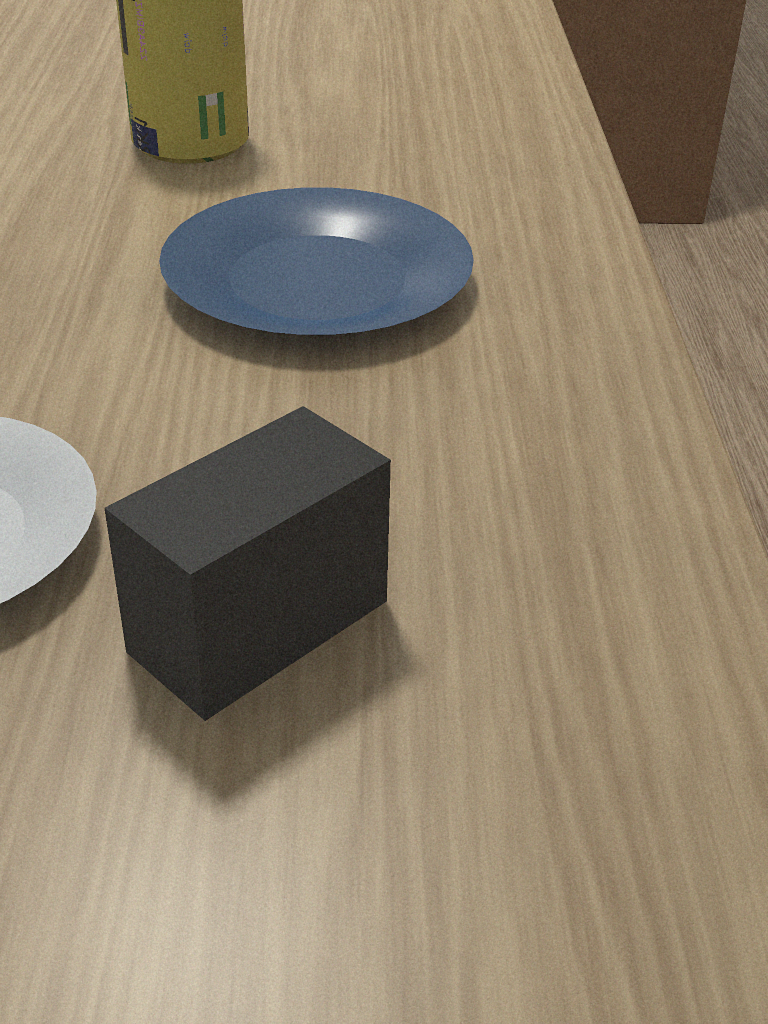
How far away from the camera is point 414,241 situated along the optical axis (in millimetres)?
792

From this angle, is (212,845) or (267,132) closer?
(212,845)

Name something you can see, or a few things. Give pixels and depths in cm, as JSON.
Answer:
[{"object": "block", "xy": [251, 557], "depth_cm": 46.8}]

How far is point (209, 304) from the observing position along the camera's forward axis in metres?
0.717

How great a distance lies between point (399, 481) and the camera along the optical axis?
61.7 centimetres

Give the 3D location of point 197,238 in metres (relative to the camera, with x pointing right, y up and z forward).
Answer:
(-0.114, 0.167, 0.781)

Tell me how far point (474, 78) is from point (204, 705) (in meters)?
0.713

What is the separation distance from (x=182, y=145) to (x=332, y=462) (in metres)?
0.467

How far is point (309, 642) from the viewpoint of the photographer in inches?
20.56

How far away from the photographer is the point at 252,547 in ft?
1.529

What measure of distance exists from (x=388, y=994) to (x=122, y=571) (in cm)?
18.5

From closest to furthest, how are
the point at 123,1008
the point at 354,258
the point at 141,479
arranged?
1. the point at 123,1008
2. the point at 141,479
3. the point at 354,258

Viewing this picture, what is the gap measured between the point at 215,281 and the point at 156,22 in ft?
0.683

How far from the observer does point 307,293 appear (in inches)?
29.57

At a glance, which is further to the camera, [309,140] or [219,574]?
[309,140]

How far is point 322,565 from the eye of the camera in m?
0.503

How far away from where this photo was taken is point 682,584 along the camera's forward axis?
1.847ft

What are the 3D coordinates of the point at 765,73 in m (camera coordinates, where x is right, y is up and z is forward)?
(0.864, 0.994, 2.893)
